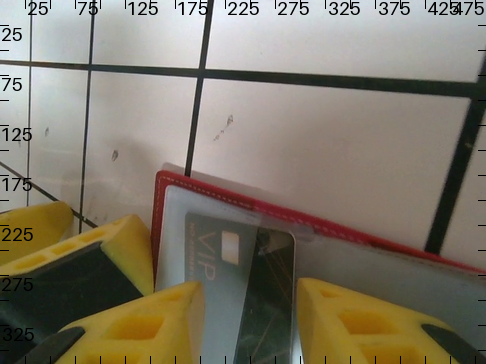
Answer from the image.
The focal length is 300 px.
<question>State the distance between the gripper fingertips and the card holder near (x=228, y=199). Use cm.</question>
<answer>4.1 centimetres.</answer>
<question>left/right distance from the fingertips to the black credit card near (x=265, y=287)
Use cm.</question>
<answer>It's 0.6 centimetres to the right.</answer>
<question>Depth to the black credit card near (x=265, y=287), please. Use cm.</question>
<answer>Maybe 11.1 centimetres.</answer>
